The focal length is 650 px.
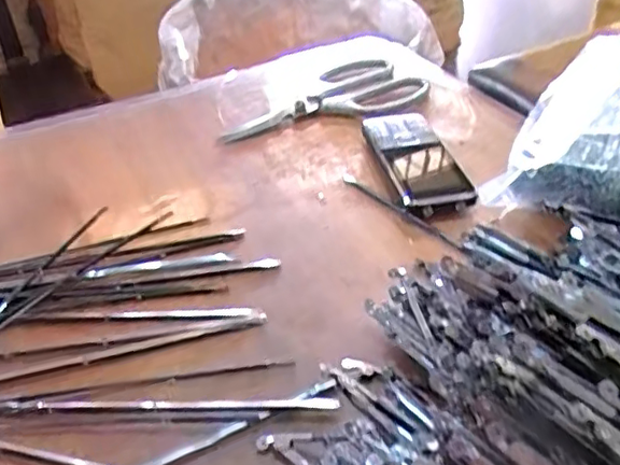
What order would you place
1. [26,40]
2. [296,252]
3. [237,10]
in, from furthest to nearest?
[26,40] > [237,10] > [296,252]

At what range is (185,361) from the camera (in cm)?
35.5

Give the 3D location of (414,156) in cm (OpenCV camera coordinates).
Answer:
(7.7, -5.6, 48.0)

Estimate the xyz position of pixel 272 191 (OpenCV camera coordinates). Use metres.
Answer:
(-0.028, -0.031, 0.484)

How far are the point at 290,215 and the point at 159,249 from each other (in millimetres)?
94

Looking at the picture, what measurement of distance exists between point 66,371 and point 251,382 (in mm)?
101

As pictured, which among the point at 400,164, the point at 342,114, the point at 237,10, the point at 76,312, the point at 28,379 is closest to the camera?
the point at 28,379

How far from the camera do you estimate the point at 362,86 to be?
588 millimetres

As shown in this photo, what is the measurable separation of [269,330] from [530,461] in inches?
7.15

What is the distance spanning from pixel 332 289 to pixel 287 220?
0.263 feet

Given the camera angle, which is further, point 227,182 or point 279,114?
point 279,114

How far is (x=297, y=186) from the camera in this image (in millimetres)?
486

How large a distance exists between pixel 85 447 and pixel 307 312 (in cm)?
14.0

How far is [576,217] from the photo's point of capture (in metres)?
0.31

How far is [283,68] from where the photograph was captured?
2.078 feet

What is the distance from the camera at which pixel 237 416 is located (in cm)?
32.0

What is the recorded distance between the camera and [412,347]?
0.34 meters

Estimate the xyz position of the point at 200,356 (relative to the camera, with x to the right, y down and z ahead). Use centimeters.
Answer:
(-6.1, 6.9, 35.8)

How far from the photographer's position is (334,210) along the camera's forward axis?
463 mm

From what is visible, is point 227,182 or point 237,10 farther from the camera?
point 237,10

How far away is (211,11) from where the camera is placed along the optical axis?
919 mm

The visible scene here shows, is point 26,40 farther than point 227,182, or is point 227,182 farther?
point 26,40

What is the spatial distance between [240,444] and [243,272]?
0.407 ft
